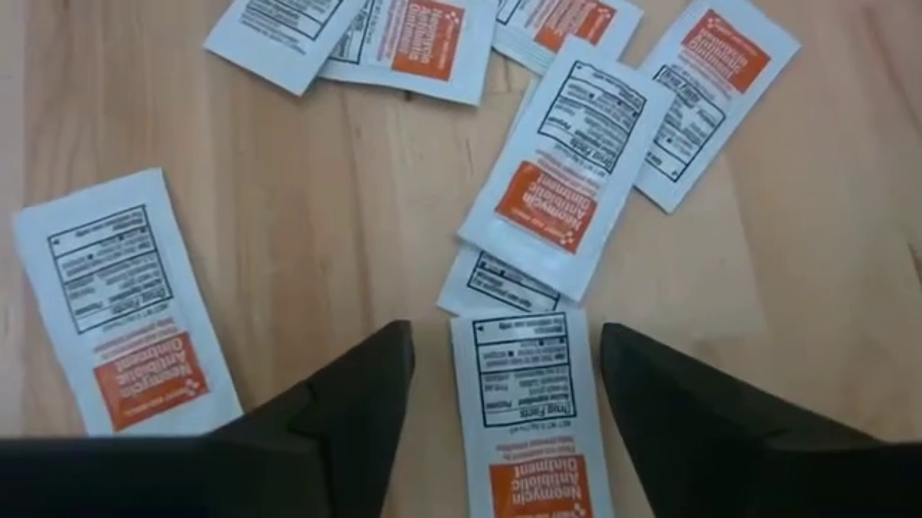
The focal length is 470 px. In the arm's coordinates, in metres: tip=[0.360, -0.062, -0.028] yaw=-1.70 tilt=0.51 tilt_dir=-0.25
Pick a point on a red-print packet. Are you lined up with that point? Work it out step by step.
Red-print packet: at (523, 361)
Going straight down, the gripper lands at: (506, 339)
Gap right in the picture ≈ 0.002 m
Gap up in the picture ≈ -0.005 m
Picture right, in the arm's axes = (cos(yaw), sin(yaw)) = (cos(-1.70), sin(-1.70)) = (-0.129, -0.992)
Picture up, in the arm's axes = (-sin(yaw), cos(yaw)) = (0.992, -0.129)
Move = gap right × picture right + gap up × picture up = 0.002 × (-0.129, -0.992) + (-0.005) × (0.992, -0.129) = (-0.005, -0.001) m
Goal = tip + move = (0.360, -0.062) + (-0.005, -0.001) = (0.355, -0.063) m
Length of the move = √((-0.005)² + (-0.001)²) = 0.005 m
Lined up (within 0.02 m)? 0.005 < 0.02, so yes
